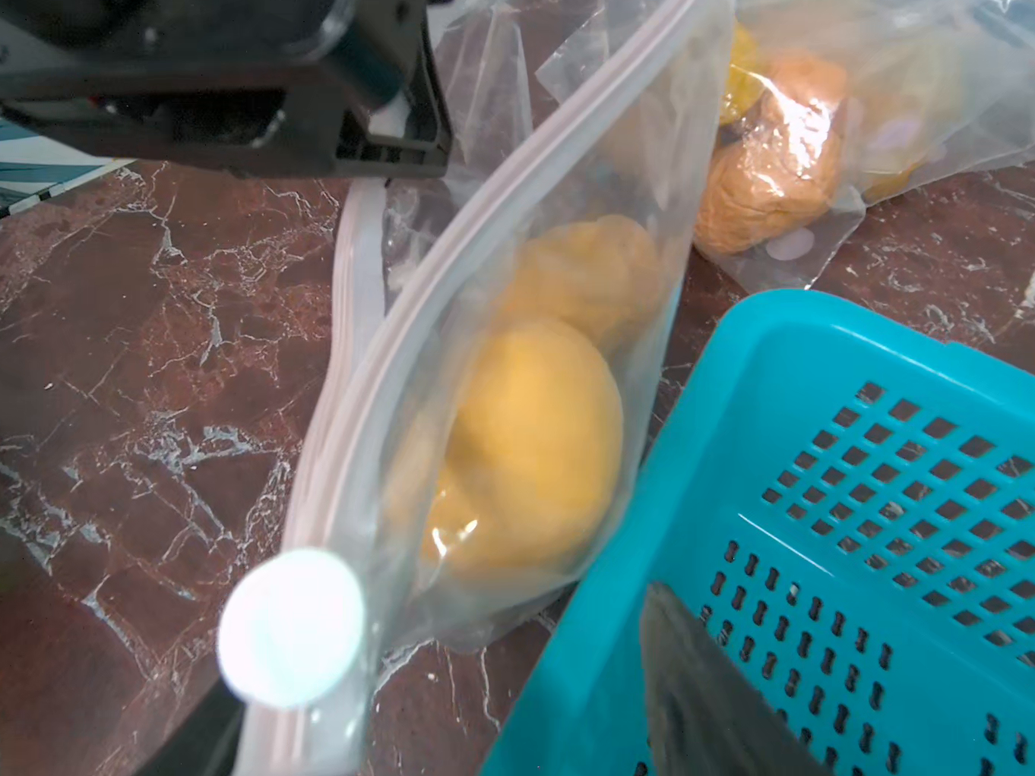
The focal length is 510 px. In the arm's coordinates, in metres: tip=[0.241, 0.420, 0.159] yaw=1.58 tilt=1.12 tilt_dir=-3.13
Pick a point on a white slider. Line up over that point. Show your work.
White slider: pixel (289, 627)
Going straight down, the gripper lands at: (483, 681)
Error right in the image ≈ -0.022 m
Error up in the image ≈ -0.009 m, ignoring height (the point only appears above the landing spot because of the viewpoint)
Image right, in the arm's axes = (cos(yaw), sin(yaw)) = (cos(1.58), sin(1.58)) = (-0.009, 1.000)
Image up, in the arm's axes = (-sin(yaw), cos(yaw)) = (-1.000, -0.009)
Move = error right · image right + error up · image up = -0.022 · (-0.009, 1.000) + (-0.009) · (-1.000, -0.009) = (0.009, -0.022) m
Target = tip + move = (0.241, 0.420) + (0.009, -0.022) = (0.250, 0.398) m
Length of the move = √(0.009² + (-0.022)²) = 0.024 m
Lined up before the move (within 0.02 m)? 0.024 ≥ 0.02, so no
